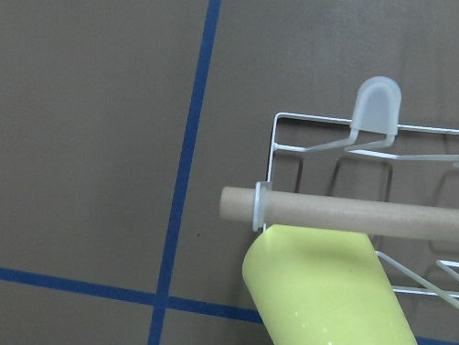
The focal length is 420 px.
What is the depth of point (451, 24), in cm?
34.6
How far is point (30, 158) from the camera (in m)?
0.343
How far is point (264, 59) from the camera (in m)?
0.345
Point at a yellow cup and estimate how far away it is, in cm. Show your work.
Location: (317, 283)
Opposite edges: (272, 341), (390, 286)
Apparent span = √((390 − 272)² + (341 − 286)²) = 130 px
Actual span ≈ 6.4 cm
Distance = focal length × actual span ÷ apparent span = 420 × 6.4 ÷ 130 = 20.7 cm
